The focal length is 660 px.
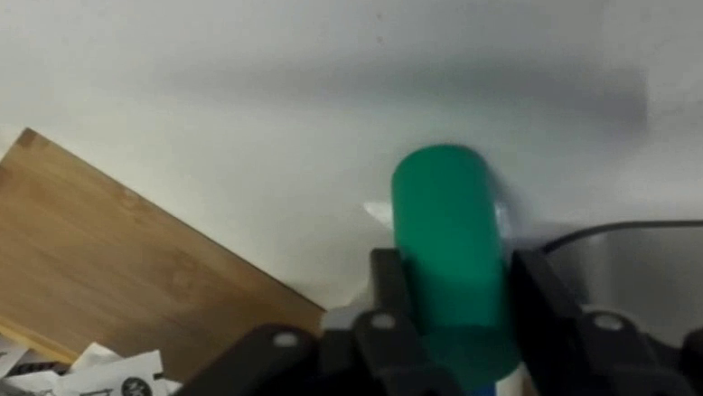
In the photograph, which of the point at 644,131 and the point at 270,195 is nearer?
the point at 644,131

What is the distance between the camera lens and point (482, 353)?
0.510ft

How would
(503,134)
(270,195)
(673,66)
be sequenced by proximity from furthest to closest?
(270,195), (503,134), (673,66)

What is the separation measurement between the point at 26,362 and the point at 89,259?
0.034 m

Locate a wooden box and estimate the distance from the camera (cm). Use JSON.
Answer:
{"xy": [112, 252], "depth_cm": 20.3}

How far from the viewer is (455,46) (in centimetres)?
17.1

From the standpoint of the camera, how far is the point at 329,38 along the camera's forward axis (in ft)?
0.568

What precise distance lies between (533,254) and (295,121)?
7.7 cm

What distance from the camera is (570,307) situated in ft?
0.444

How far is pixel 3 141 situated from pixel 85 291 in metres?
0.060

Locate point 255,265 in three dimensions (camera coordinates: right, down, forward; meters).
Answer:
(-0.036, 0.025, 0.242)

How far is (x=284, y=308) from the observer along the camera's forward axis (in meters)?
0.239

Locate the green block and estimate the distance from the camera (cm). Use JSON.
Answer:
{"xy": [445, 202], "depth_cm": 17.5}

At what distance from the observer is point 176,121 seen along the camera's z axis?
0.649ft

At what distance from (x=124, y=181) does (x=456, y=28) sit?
0.391 ft

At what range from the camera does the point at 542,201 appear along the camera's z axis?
0.205 metres

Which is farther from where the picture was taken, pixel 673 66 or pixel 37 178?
pixel 37 178

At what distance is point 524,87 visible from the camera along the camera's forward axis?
17.7cm

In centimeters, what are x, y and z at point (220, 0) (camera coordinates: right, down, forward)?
(-3.3, -5.0, 16.8)
